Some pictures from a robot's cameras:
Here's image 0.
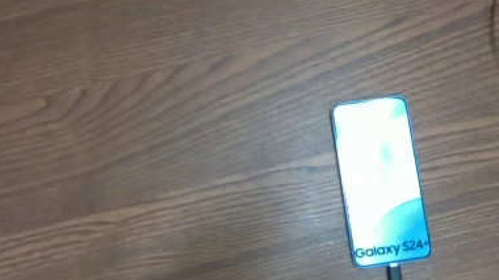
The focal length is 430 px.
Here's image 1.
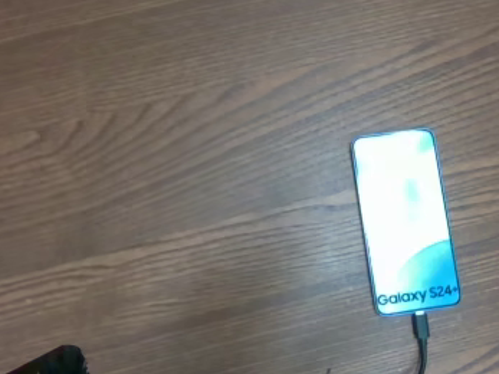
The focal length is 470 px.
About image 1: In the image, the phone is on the right.
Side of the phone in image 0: right.
